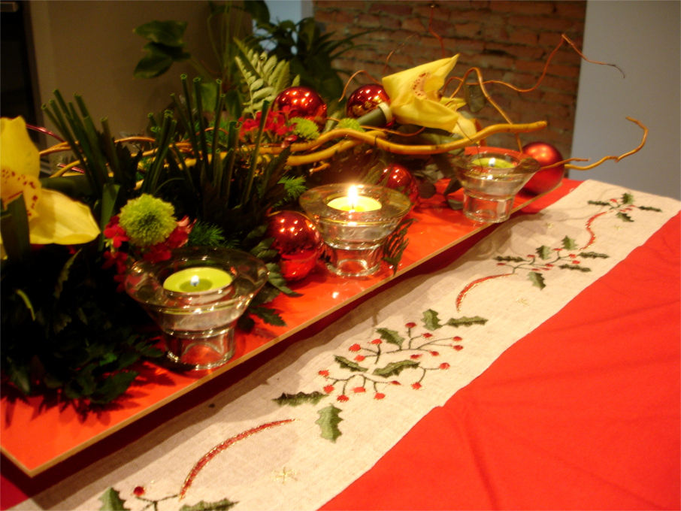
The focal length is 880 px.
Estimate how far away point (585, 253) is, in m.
0.74
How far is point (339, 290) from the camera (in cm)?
59.5
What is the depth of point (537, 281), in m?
0.68
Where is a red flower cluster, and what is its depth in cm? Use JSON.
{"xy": [137, 251], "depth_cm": 50.9}
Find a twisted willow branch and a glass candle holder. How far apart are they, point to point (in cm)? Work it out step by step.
Twisted willow branch: at (356, 140), depth ≈ 69.4 cm
Glass candle holder: at (197, 300), depth ≈ 48.8 cm
Offset in the image plane ≈ 14.9 cm
Depth offset = 69.4 - 48.8 = 20.6 cm
Distance = √(offset in the image plane² + depth offset²) = √(14.9² + 20.6²) = 25.4 cm
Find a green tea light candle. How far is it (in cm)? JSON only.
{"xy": [198, 279], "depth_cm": 50.3}
